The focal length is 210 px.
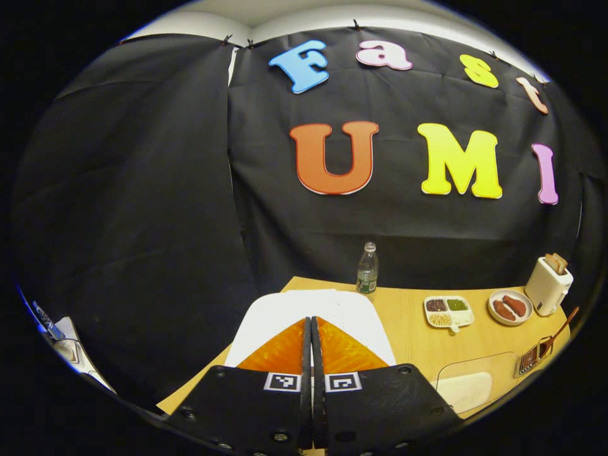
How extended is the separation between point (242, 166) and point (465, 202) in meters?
0.839

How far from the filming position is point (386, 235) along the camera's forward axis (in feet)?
2.036

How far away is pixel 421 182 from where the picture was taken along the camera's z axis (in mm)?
555

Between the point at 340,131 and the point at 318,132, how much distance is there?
7.7 cm

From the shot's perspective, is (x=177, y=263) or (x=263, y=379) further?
(x=177, y=263)

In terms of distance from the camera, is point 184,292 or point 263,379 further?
point 184,292

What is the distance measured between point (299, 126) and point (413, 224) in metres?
0.559

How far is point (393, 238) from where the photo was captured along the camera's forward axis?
61.4cm

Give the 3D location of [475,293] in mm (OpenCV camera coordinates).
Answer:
(547, 240, 439)

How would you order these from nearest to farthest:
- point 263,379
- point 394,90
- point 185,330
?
point 263,379 → point 394,90 → point 185,330

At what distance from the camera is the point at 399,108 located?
52.4 centimetres

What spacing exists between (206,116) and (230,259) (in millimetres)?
662

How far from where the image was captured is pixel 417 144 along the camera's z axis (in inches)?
21.04

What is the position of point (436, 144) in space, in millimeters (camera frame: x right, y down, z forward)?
(428, -315, 507)

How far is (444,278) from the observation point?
0.592 m

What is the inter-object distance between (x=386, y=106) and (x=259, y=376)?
791 mm

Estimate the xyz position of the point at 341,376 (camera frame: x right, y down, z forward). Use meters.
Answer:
(0.015, 0.073, 0.064)

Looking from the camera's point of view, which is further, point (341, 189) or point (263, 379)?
point (341, 189)

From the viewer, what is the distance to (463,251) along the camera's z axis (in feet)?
1.782

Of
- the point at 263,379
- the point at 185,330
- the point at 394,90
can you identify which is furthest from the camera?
the point at 185,330

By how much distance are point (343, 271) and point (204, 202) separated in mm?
578

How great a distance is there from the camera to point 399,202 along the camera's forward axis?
592 millimetres

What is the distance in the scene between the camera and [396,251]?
0.622 m
